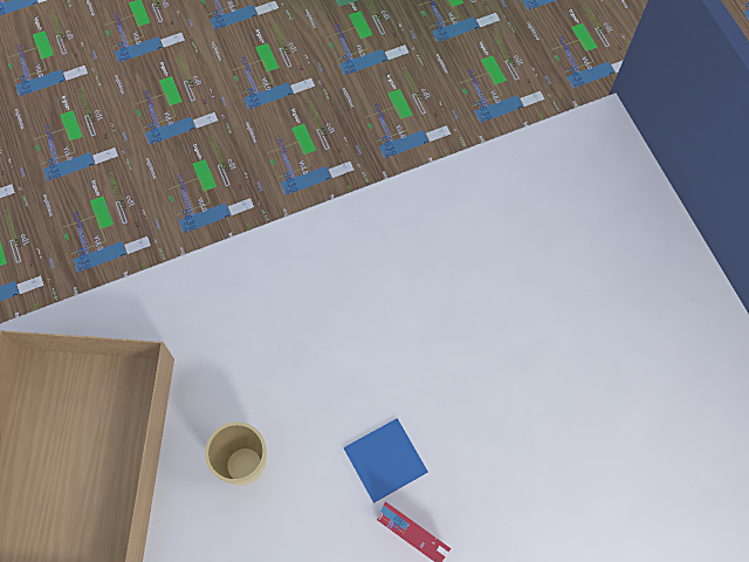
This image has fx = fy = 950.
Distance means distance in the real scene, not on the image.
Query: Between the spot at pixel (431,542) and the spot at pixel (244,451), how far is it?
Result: 25cm
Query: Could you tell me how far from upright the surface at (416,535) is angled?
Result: 18 deg
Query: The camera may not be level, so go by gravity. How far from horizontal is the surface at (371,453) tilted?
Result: 0 deg
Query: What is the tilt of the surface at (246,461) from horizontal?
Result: 0 deg
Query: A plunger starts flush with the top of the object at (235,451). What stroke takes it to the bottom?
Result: 8cm
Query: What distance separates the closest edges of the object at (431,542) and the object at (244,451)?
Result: 14cm
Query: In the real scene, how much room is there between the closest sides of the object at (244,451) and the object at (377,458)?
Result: 10cm
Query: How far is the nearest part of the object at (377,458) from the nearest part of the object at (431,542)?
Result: 1cm
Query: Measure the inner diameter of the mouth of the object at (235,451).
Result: 6cm
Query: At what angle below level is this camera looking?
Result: 68 deg
